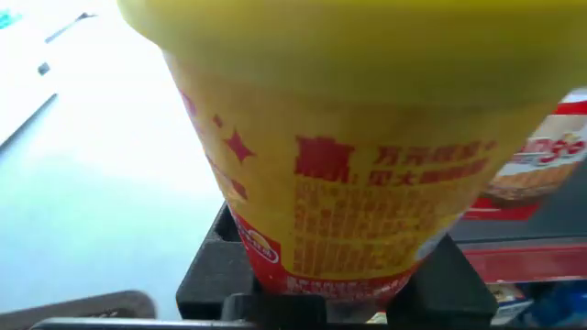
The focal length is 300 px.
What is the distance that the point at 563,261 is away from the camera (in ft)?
1.037

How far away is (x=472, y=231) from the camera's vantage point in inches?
12.63

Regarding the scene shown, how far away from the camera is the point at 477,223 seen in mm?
326

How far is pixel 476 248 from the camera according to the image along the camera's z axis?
0.308 m
